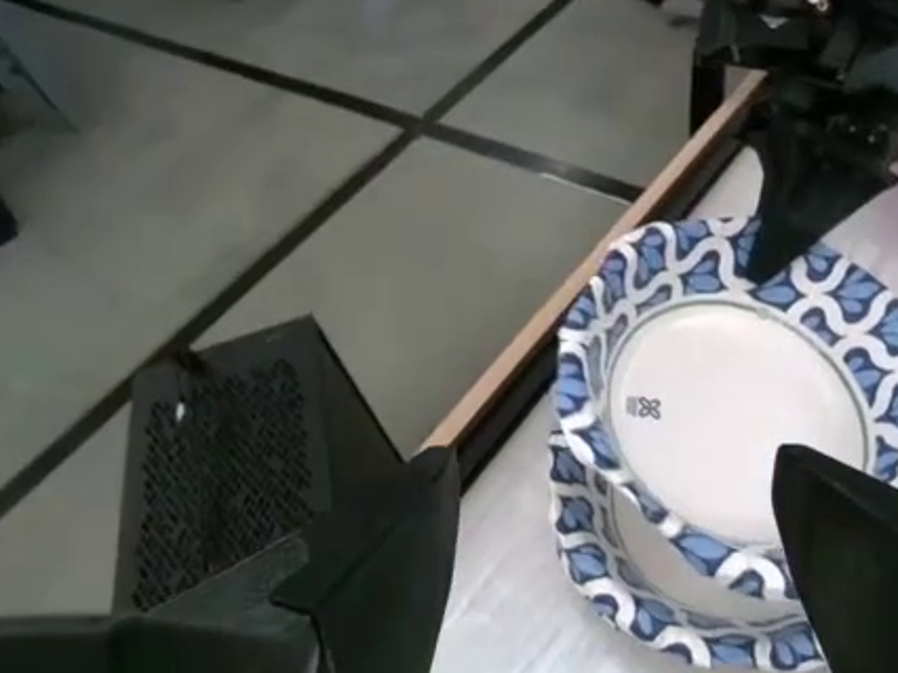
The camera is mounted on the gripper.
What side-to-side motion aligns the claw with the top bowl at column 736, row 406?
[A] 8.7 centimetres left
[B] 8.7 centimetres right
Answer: [B]
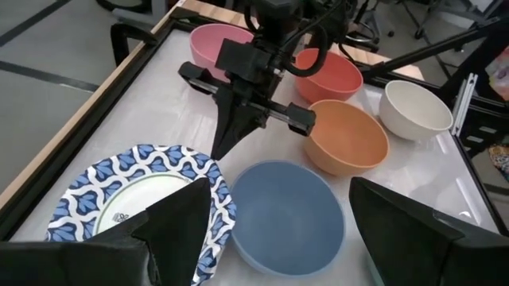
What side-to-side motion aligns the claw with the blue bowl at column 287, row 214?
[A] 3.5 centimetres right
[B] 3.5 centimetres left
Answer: [A]
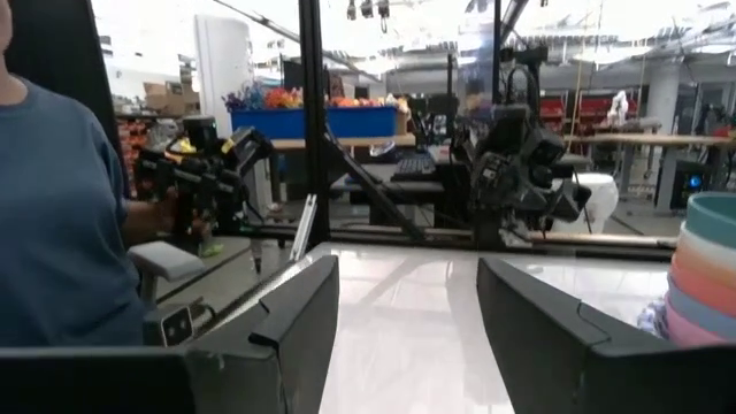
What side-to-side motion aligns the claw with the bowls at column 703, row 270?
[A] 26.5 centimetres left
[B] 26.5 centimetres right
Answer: [B]
